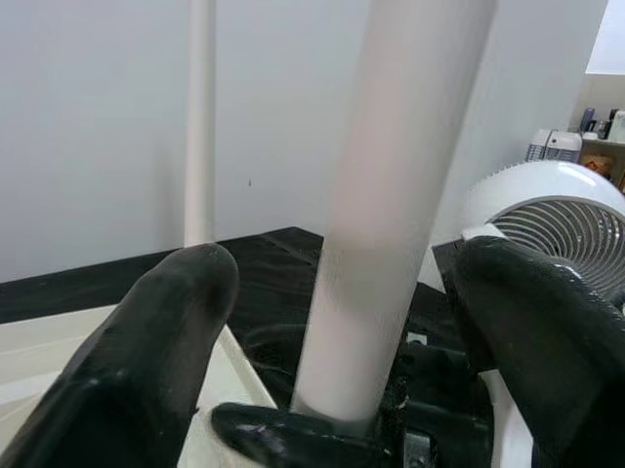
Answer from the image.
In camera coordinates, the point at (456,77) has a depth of 0.088 metres.
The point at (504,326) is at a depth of 0.081 metres.
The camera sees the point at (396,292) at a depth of 0.110 metres.
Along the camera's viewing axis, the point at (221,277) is 0.086 metres out.
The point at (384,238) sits 0.103 metres from the camera.
